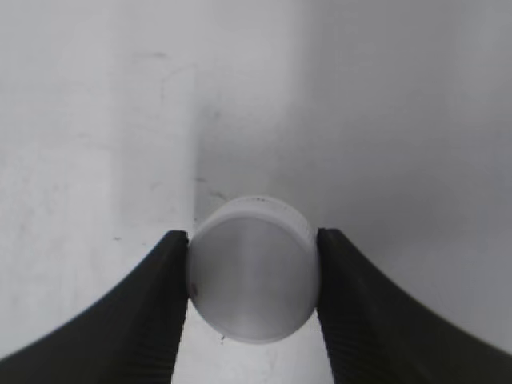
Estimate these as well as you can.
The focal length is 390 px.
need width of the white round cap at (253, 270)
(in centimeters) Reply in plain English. Around 3.6 centimeters, I'd say.
